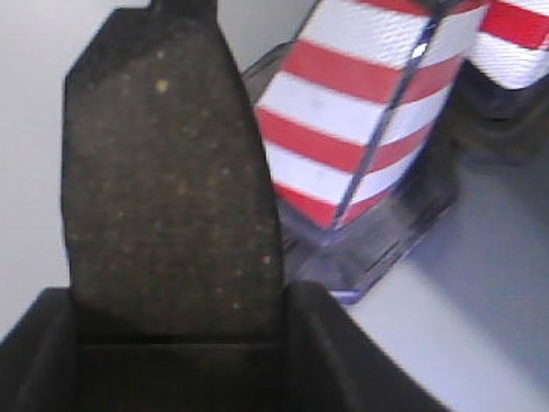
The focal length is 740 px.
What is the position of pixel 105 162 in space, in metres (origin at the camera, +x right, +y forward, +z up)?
(-0.026, 0.116, 0.007)

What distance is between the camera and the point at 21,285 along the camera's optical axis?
3.516 ft

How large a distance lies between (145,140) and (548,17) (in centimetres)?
103.8

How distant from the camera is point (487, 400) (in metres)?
1.10

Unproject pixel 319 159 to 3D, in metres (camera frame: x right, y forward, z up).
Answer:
(0.058, 0.996, 0.060)

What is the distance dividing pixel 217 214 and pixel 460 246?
3.638 feet

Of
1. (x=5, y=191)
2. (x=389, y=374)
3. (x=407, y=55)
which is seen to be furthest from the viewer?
(x=5, y=191)

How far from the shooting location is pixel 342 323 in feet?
0.36

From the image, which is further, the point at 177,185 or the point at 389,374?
the point at 177,185

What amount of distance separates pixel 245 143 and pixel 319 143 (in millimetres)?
860

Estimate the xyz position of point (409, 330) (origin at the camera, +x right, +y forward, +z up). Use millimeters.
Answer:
(187, 1123, -175)

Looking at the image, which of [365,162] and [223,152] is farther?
[365,162]

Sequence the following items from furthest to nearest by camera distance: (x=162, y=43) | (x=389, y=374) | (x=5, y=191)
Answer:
(x=5, y=191) > (x=162, y=43) > (x=389, y=374)

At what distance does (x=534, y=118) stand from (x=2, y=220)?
0.85 meters

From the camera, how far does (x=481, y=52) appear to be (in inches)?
46.97

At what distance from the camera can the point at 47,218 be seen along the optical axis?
1121mm

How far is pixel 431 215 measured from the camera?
3.729 ft

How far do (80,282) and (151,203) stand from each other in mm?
17

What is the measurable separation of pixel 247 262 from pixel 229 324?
10mm

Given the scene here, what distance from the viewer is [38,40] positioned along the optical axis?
125.0cm

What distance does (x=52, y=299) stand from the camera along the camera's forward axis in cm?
11.1

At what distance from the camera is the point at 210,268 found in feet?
0.40

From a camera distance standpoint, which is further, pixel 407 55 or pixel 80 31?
pixel 80 31
